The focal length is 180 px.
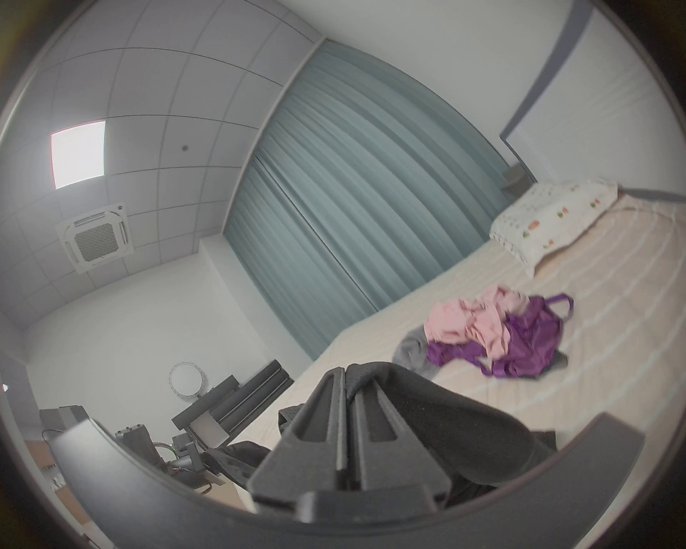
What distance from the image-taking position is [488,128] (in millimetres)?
800

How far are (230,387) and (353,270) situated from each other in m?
2.162

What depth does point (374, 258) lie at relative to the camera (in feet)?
5.698

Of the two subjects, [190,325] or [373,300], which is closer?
[373,300]

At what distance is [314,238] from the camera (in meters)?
2.016

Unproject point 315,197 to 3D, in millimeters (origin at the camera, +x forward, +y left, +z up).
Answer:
(1832, 280, 801)

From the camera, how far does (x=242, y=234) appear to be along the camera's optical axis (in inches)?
106.70

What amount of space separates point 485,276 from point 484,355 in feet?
1.516

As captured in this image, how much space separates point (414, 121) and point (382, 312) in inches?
61.71

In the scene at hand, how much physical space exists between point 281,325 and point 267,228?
1.528 m

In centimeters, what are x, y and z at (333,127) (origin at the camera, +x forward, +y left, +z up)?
(147.1, 7.9, 139.8)

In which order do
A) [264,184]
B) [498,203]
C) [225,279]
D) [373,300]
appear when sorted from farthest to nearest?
[225,279], [264,184], [373,300], [498,203]

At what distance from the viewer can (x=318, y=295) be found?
2.276 metres

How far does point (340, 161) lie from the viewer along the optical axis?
156.9 cm

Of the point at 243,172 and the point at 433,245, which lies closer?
the point at 433,245

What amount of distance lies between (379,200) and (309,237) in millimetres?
901

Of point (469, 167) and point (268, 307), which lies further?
point (268, 307)

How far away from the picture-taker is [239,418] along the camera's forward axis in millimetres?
1781

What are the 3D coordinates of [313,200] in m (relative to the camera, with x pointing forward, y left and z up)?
(1.857, 0.306, 0.780)

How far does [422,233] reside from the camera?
4.729ft

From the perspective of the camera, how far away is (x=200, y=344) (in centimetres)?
223.9

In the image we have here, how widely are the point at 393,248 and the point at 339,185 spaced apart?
78.4 centimetres

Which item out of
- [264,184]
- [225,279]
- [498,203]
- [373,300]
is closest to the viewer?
[498,203]
